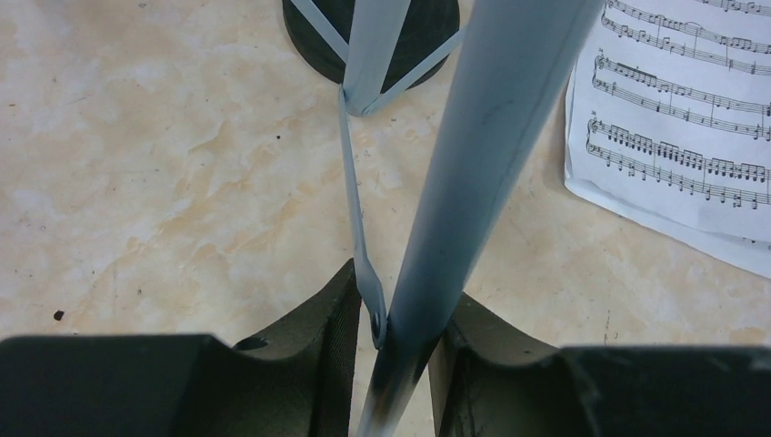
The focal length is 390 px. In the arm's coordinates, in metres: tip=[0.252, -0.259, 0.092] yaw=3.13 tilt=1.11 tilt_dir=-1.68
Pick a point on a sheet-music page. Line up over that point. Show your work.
Sheet-music page: pixel (667, 157)
Spot straight below the gripper: (365, 283)
Offset right in the image ≈ 0.215 m
Offset up in the image ≈ 0.092 m
Image right, in the arm's axes = (cos(yaw), sin(yaw)) = (cos(3.13), sin(3.13)) = (-1.000, 0.012)
Image up, in the arm's axes = (-sin(yaw), cos(yaw)) = (-0.012, -1.000)
Move = offset right × image right + offset up × image up = 0.215 × (-1.000, 0.012) + 0.092 × (-0.012, -1.000) = (-0.216, -0.089) m
Goal = tip + move = (0.252, -0.259) + (-0.216, -0.089) = (0.036, -0.348) m
Length of the move = √((-0.216)² + (-0.089)²) = 0.234 m
Lined up before moving (within 0.02 m)? 0.234 ≥ 0.02, so no
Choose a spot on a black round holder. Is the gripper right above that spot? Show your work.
Black round holder: pixel (432, 22)
Spot straight below the gripper: (365, 283)
Offset right in the image ≈ 0.036 m
Offset up in the image ≈ 0.161 m
Image right, in the arm's axes = (cos(yaw), sin(yaw)) = (cos(3.13), sin(3.13)) = (-1.000, 0.012)
Image up, in the arm's axes = (-sin(yaw), cos(yaw)) = (-0.012, -1.000)
Move = offset right × image right + offset up × image up = 0.036 × (-1.000, 0.012) + 0.161 × (-0.012, -1.000) = (-0.038, -0.161) m
Goal = tip + move = (0.252, -0.259) + (-0.038, -0.161) = (0.214, -0.420) m
Length of the move = √((-0.038)² + (-0.161)²) = 0.165 m
Lined up (within 0.02 m)? 0.165 ≥ 0.02, so no
